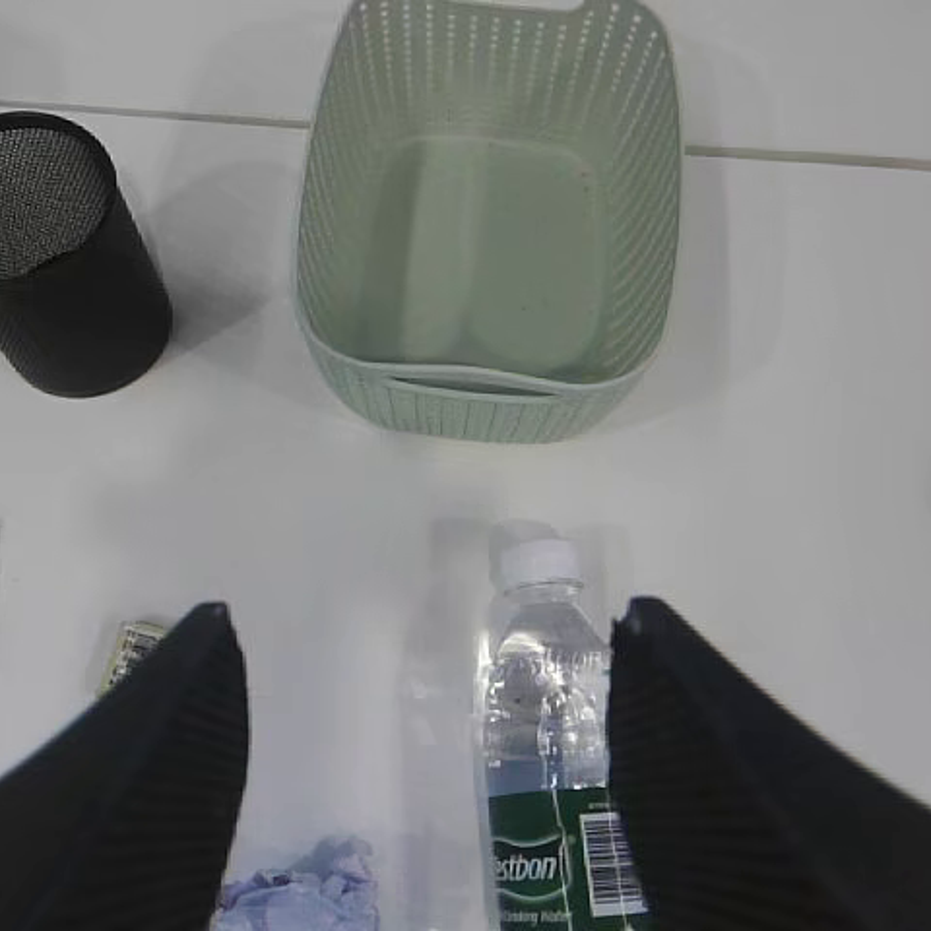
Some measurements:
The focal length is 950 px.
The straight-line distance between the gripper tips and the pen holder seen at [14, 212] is 38.2 cm.
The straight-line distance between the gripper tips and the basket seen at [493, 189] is 40.9 cm.
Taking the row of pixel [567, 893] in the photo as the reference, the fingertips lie above it.
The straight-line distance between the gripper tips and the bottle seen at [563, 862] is 23.9 cm.
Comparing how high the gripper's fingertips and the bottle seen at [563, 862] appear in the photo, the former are higher.
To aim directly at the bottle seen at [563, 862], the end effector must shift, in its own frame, down.
